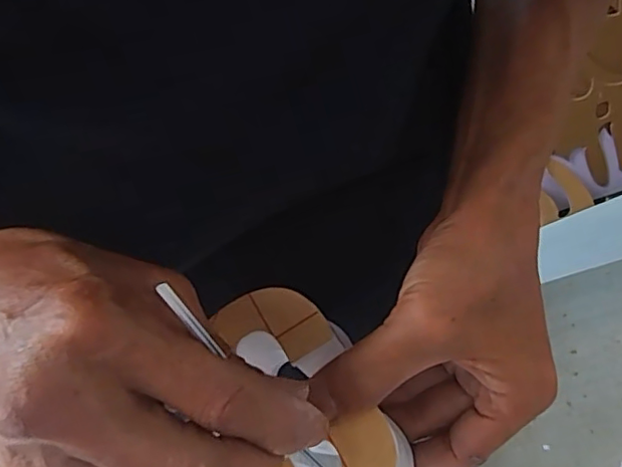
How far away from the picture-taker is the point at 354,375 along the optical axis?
0.719ft

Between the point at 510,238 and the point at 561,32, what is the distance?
116 millimetres

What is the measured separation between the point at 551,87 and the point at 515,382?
13.8cm

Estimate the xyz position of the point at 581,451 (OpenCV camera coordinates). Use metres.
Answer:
(0.214, 0.173, 0.407)

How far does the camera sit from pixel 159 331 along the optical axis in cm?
17.8

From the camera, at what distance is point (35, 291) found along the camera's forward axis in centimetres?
18.6

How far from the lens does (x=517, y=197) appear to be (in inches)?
9.17

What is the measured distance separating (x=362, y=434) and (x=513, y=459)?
259mm

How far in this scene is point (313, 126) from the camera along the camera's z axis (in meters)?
0.282

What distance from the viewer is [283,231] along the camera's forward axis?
11.36 inches

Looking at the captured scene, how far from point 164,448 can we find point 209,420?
0.014m

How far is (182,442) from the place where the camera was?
0.175m

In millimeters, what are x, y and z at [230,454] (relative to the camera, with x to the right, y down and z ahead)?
(-23, 69, 181)

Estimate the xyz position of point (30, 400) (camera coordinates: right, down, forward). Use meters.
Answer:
(-0.070, 0.045, 0.168)

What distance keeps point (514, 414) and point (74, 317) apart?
0.162m

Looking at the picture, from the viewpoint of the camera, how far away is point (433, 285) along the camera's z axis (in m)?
0.215

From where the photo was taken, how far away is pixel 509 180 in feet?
0.771

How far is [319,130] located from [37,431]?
17.1cm
